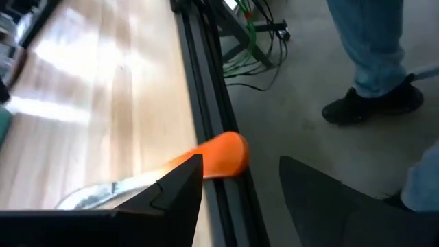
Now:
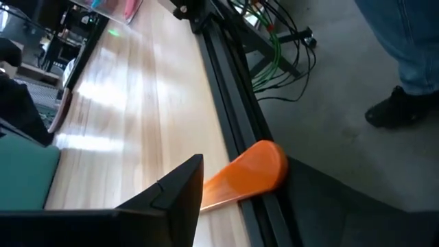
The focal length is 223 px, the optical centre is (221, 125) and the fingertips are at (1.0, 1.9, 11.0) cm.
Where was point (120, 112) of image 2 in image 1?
[87, 82]
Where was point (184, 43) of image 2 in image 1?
[161, 19]
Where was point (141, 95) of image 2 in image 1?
[113, 66]
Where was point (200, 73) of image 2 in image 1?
[176, 54]
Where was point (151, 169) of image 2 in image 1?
[120, 141]
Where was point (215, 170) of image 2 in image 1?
[183, 149]
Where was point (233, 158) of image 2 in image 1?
[201, 142]
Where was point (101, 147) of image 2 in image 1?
[63, 116]
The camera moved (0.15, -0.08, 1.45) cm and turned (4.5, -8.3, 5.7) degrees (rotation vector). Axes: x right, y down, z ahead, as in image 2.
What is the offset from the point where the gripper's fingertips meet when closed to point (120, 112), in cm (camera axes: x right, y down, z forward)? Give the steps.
Same point in image 1: (87, 82)
Lens distortion: small
Without the rotation = (87, 82) rotated by (-4.5, 8.3, -5.7) degrees = (126, 113)
Disparity in x = 126 - 120 = 6 px, too small to triangulate
Depth by eye ≈ 28.9 cm
Right of the camera = (x - centre x) · depth / focal length = (120 - 221) · 28.9 / 223 = -13.1 cm
Down from the camera = (y - centre y) · depth / focal length = (112 - 125) · 28.9 / 223 = -1.7 cm
Offset = (right, down, depth) - fingertips = (-13.1, -1.7, 28.9) - (1.0, 1.9, 11.0) = (-14.1, -3.6, 17.9) cm
Between the fingers? no
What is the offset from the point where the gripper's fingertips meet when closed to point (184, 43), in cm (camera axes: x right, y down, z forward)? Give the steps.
Same point in image 1: (161, 19)
Lens distortion: small
Without the rotation = (161, 19) rotated by (-4.5, 8.3, -5.7) degrees = (187, 47)
Disparity in y = 47 - 43 = 4 px, too small to triangulate
Depth by eye ≈ 21.0 cm
Right of the camera = (x - centre x) · depth / focal length = (184 - 221) · 21.0 / 223 = -3.5 cm
Down from the camera = (y - centre y) · depth / focal length = (43 - 125) · 21.0 / 223 = -7.7 cm
Offset = (right, down, depth) - fingertips = (-3.5, -7.7, 21.0) - (1.0, 1.9, 11.0) = (-4.5, -9.6, 10.0) cm
Between the fingers? no
